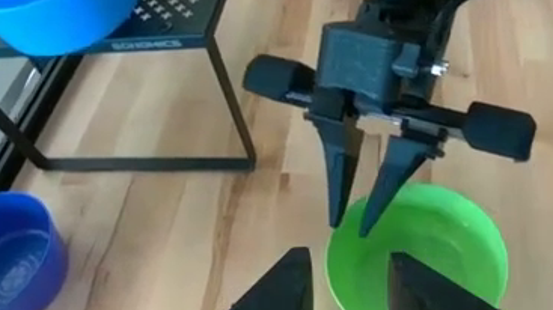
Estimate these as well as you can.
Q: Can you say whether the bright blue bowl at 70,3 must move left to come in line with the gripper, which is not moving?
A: No.
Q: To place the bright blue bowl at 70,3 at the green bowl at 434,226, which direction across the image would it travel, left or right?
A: Right.
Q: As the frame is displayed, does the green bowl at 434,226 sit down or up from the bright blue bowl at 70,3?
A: Down.
